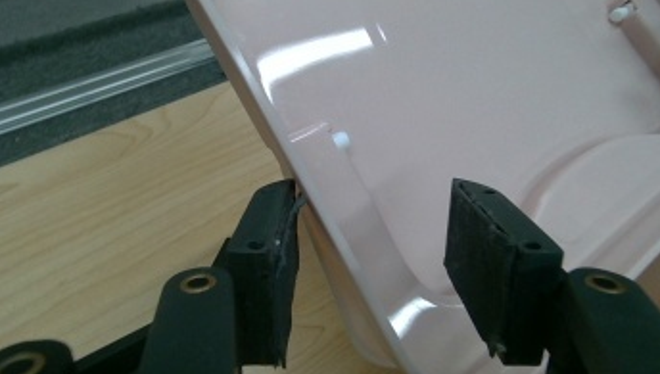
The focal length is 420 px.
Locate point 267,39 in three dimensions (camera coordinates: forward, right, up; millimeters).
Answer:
(127, -19, 45)

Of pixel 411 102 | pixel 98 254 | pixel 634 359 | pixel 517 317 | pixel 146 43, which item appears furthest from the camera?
pixel 146 43

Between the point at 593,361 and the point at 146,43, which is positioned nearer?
the point at 593,361

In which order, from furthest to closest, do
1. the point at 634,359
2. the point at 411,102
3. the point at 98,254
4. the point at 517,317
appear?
the point at 98,254, the point at 411,102, the point at 517,317, the point at 634,359

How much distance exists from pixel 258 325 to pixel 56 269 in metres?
0.197

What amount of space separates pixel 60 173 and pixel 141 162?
46 millimetres

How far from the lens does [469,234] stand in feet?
0.277

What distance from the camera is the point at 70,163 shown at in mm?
255

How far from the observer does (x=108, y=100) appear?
41.87 inches

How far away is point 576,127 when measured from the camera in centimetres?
17.3

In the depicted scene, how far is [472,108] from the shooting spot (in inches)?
6.46

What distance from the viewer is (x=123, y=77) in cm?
106.1

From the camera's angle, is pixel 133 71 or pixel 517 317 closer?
pixel 517 317

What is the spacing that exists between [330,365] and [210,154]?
0.151m

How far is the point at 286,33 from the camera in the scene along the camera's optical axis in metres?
0.133

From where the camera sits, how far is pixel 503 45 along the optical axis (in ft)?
0.587

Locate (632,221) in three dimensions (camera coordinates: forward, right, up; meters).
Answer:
(0.160, 0.117, -0.013)

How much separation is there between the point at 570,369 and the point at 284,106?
0.088 meters

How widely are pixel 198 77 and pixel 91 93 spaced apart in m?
0.268

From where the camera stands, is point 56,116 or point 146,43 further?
point 146,43

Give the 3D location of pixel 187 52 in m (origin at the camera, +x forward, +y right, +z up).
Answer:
(1.135, -0.390, 0.366)

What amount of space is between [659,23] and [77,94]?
1.138 metres

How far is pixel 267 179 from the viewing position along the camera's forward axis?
27.0 centimetres
